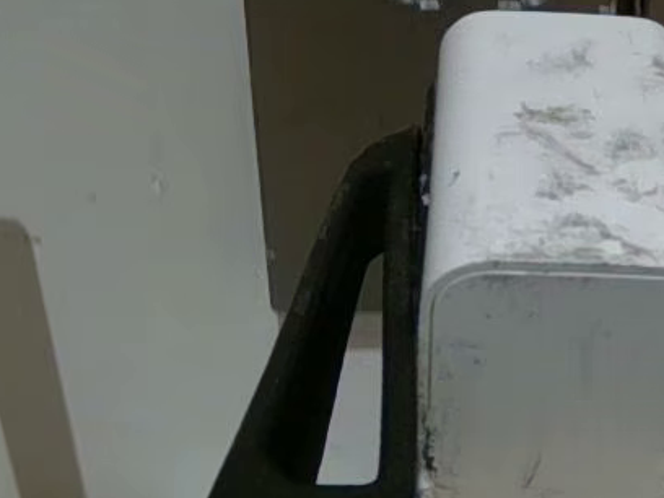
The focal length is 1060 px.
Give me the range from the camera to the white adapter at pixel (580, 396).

Around 9.0 centimetres.

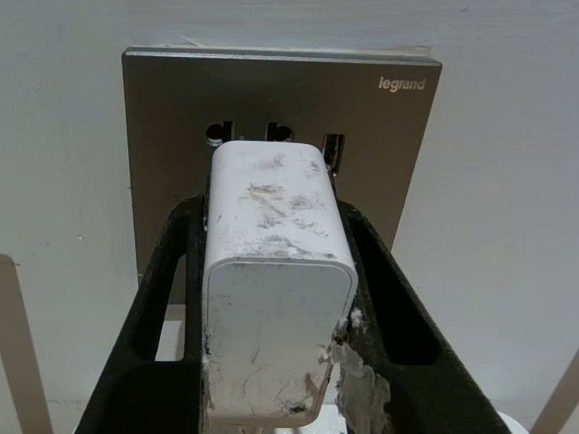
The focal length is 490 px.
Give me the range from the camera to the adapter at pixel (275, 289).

Around 8.9 centimetres.

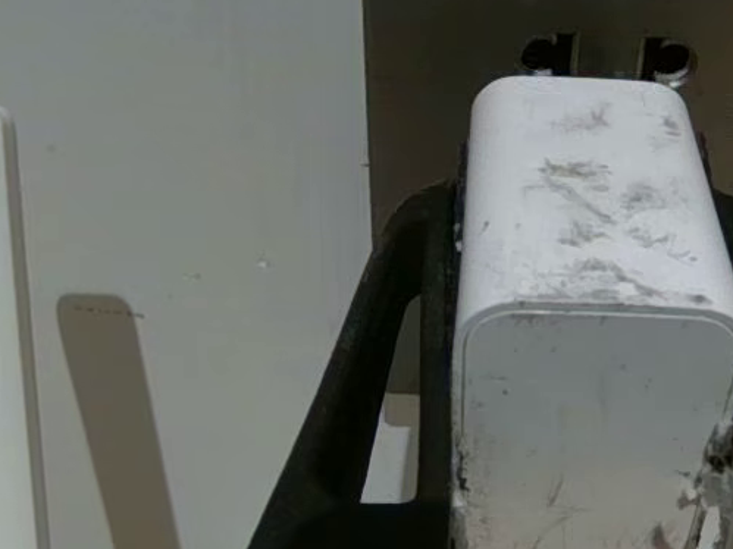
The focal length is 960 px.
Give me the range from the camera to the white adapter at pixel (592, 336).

Around 8.9 centimetres.

